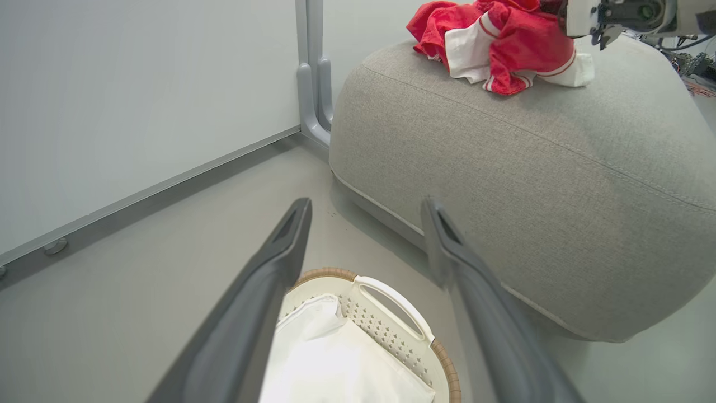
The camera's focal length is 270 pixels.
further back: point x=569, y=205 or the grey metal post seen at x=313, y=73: the grey metal post seen at x=313, y=73
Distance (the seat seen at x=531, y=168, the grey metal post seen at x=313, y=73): 59.9 cm
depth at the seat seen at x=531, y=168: 32.7 cm
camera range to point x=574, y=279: 34.0 cm
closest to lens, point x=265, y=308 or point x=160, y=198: point x=265, y=308
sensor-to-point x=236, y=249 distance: 54.8 cm
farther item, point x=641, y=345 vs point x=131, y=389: point x=641, y=345
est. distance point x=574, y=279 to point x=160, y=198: 80.0 cm
